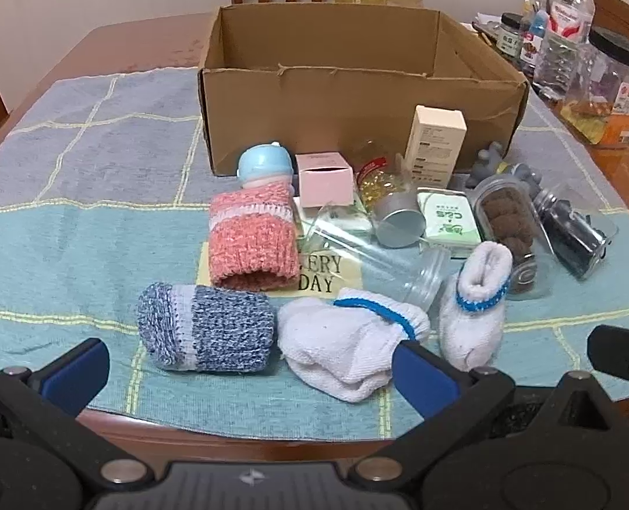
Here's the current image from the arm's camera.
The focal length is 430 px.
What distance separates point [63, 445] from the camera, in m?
0.060
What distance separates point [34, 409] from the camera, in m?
0.069
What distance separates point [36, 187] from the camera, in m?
0.363
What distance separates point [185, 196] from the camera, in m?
0.365
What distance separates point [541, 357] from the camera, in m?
0.271
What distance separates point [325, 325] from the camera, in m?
0.230
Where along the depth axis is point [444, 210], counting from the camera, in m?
0.340
